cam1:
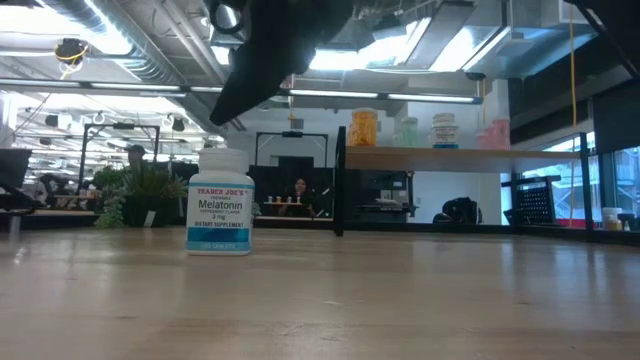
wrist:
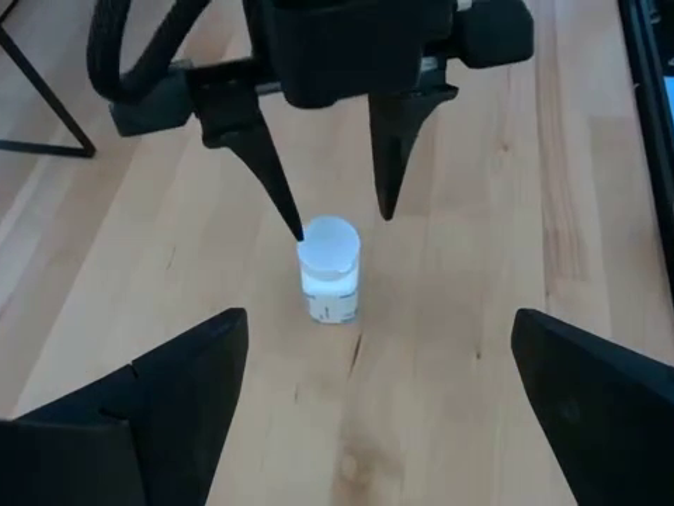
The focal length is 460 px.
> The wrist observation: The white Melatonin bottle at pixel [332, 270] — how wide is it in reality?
3.7 cm
